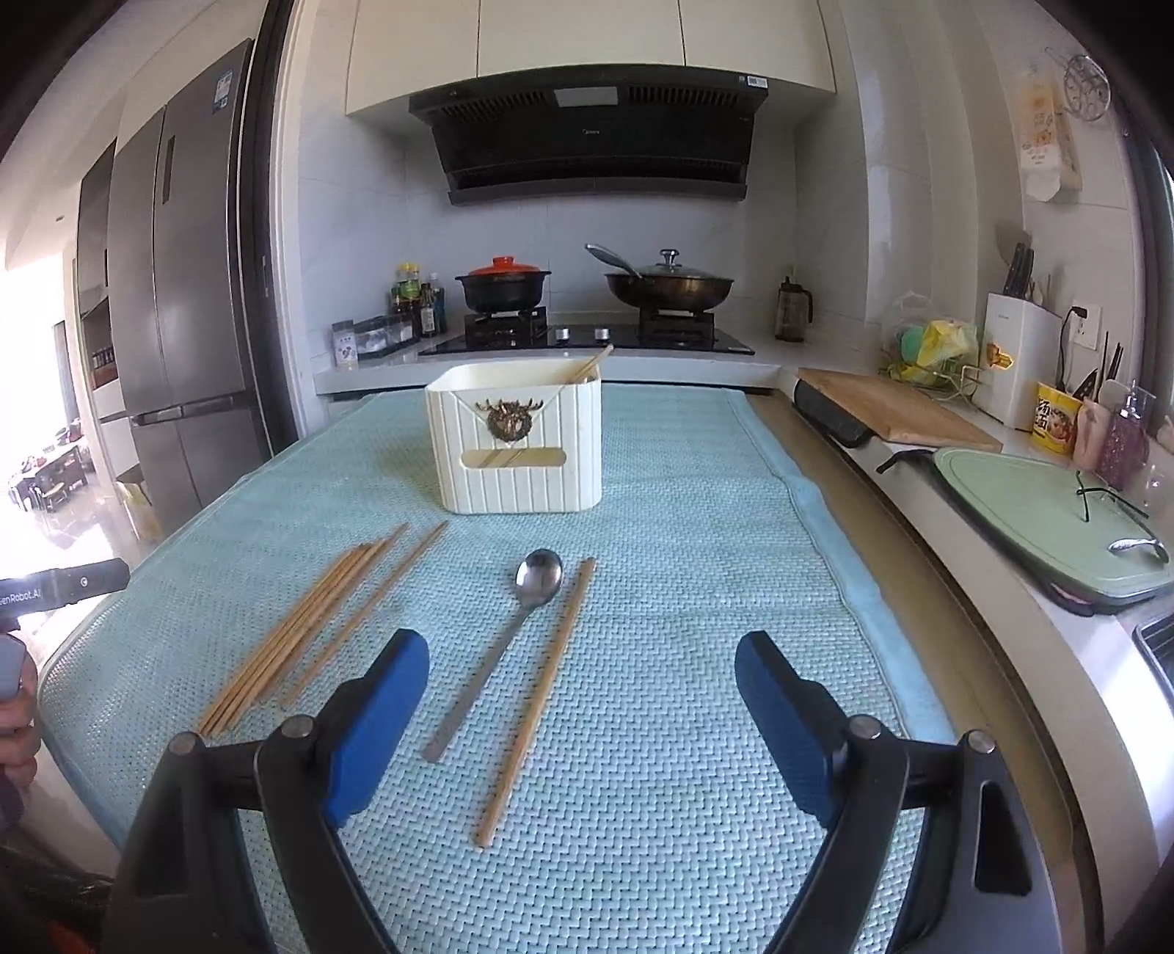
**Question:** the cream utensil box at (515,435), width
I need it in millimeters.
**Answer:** 157 mm

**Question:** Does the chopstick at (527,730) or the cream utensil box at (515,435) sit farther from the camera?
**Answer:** the cream utensil box

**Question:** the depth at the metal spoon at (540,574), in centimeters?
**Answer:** 32.3 cm

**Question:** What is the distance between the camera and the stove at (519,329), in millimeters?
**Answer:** 1063 mm

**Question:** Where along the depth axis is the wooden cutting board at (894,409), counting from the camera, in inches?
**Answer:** 19.3 in

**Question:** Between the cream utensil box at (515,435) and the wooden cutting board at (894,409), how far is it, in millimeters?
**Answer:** 495 mm

